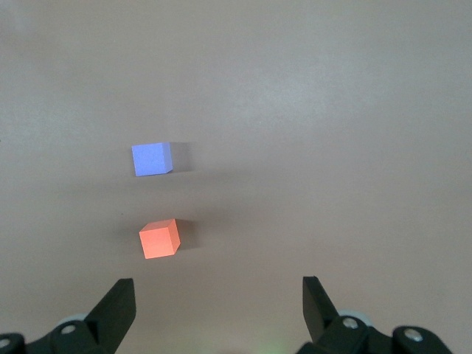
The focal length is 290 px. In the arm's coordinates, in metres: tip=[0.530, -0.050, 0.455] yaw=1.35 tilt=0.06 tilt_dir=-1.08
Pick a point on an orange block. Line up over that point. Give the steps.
Orange block: pixel (159, 235)
Spot straight below the gripper: (240, 173)
Error right in the picture: about -0.163 m
Error up in the picture: about -0.118 m
Picture right, in the arm's axes = (cos(yaw), sin(yaw)) = (cos(1.35), sin(1.35)) = (0.219, 0.976)
Picture up, in the arm's axes = (-sin(yaw), cos(yaw)) = (-0.976, 0.219)
Move = error right * picture right + error up * picture up = -0.163 * (0.219, 0.976) + (-0.118) * (-0.976, 0.219) = (0.079, -0.185) m
Goal = tip + move = (0.530, -0.050) + (0.079, -0.185) = (0.609, -0.235) m
Length of the move = sqrt(0.079^2 + (-0.185)^2) = 0.201 m
Lined up to begin with (within 0.02 m)? 0.201 >= 0.02, so no
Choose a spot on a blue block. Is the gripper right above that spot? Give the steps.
Blue block: pixel (151, 158)
Spot straight below the gripper: (240, 173)
Error right in the picture: about -0.168 m
Error up in the picture: about 0.040 m
Picture right, in the arm's axes = (cos(yaw), sin(yaw)) = (cos(1.35), sin(1.35)) = (0.219, 0.976)
Picture up, in the arm's axes = (-sin(yaw), cos(yaw)) = (-0.976, 0.219)
Move = error right * picture right + error up * picture up = -0.168 * (0.219, 0.976) + 0.040 * (-0.976, 0.219) = (-0.076, -0.155) m
Goal = tip + move = (0.530, -0.050) + (-0.076, -0.155) = (0.454, -0.205) m
Length of the move = sqrt((-0.076)^2 + (-0.155)^2) = 0.173 m
Lined up (within 0.02 m)? 0.173 >= 0.02, so no
